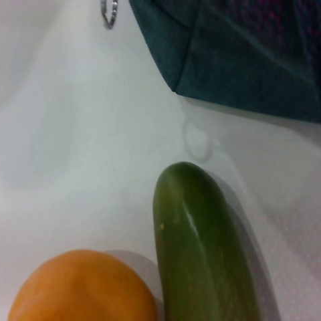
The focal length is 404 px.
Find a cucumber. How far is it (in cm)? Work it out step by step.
Position in the image: (205, 247)
Endpoints: (157, 250), (238, 239)
Size in the image = √((238 − 157)² + (250 − 239)²) = 82 px
Real size ≈ 4.2 cm
Distance = focal length × real size ÷ size in the image = 404 × 4.2 ÷ 82 = 20.7 cm
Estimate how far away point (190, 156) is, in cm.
24.7
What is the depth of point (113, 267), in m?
0.204
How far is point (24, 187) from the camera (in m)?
0.272
